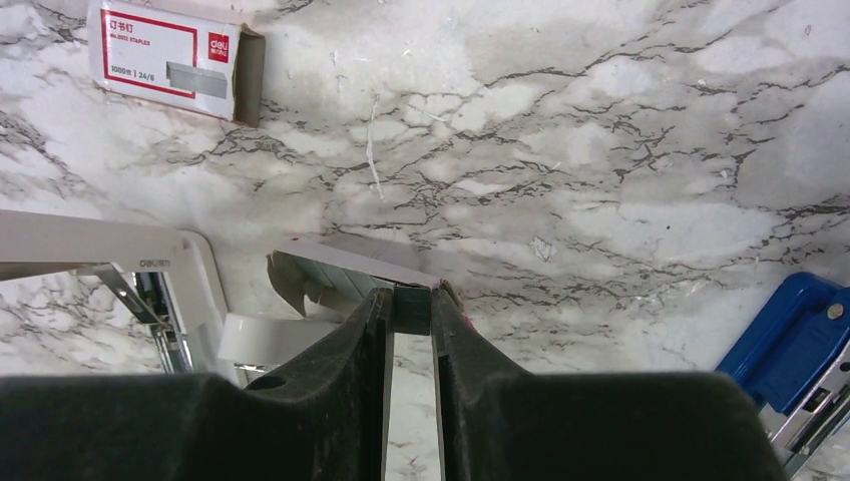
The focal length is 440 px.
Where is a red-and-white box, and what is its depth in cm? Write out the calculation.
Pixel: (181, 60)
Edge pixels: (90, 44), (261, 78)
Apparent size = sqrt((261 - 90)^2 + (78 - 44)^2) = 174 px
Physical size: about 7.1 cm
Distance from the camera = focal length * physical size / apparent size = 440 * 7.1 / 174 = 18.0 cm
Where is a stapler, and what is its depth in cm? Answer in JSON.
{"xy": [786, 361], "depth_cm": 16.1}
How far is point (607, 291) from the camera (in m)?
0.184
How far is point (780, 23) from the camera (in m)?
0.146
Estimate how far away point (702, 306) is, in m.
0.178
